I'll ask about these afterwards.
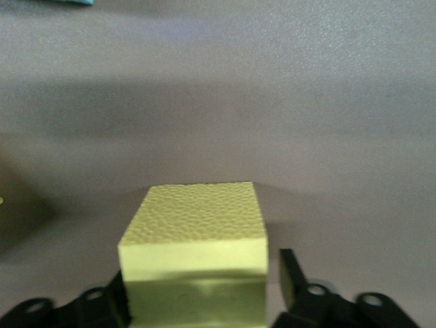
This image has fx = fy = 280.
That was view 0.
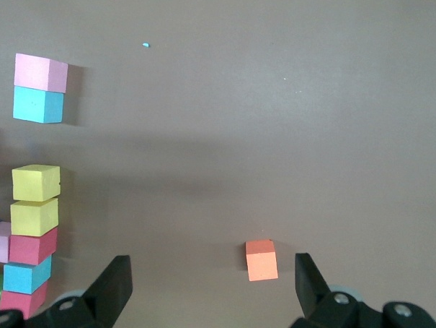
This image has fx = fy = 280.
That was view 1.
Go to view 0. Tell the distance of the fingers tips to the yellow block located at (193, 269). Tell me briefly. 55 mm in a straight line.
